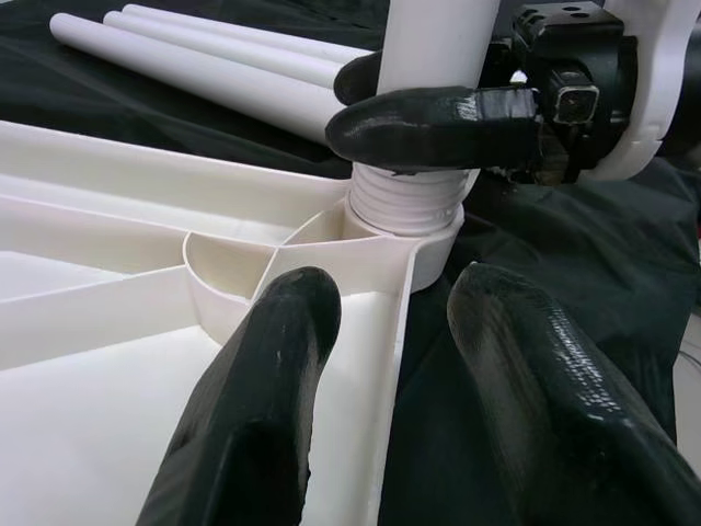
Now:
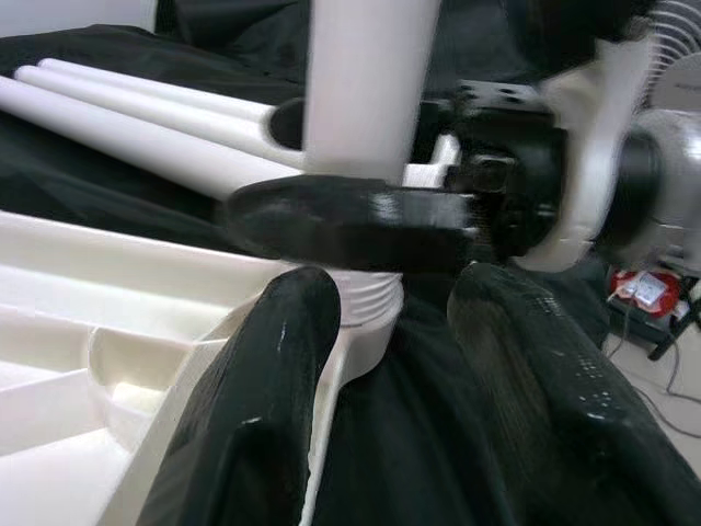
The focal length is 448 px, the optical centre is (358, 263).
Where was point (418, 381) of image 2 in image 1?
hidden
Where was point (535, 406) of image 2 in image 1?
on the gripper
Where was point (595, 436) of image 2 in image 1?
on the gripper
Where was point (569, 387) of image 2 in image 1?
on the gripper
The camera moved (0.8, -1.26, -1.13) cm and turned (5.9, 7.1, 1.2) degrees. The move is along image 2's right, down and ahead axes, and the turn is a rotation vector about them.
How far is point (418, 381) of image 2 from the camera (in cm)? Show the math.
Same point in image 1: hidden, so can't triangulate
Depth by eye: about 20.1 cm
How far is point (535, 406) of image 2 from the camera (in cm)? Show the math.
Same point in image 1: it moves with the camera, so can't triangulate
Depth by eye: about 6.2 cm
